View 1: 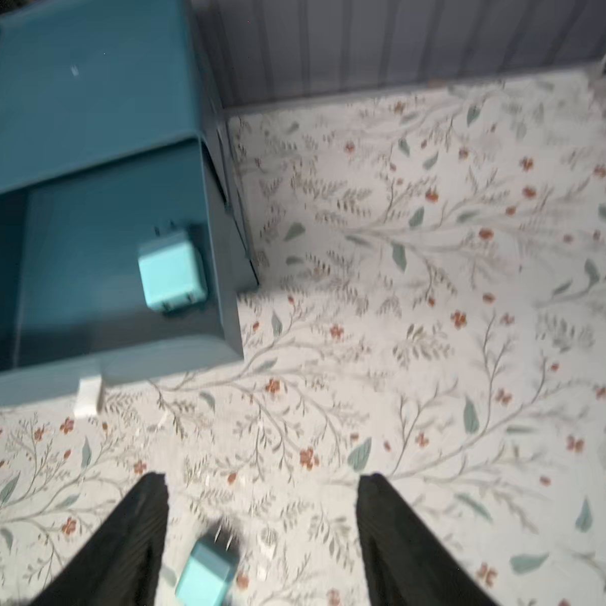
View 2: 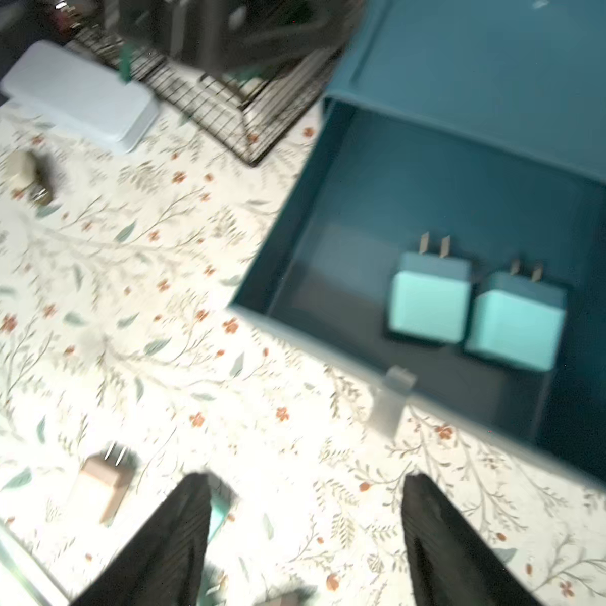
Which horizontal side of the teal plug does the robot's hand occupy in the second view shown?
left

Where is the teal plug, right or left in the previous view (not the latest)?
left

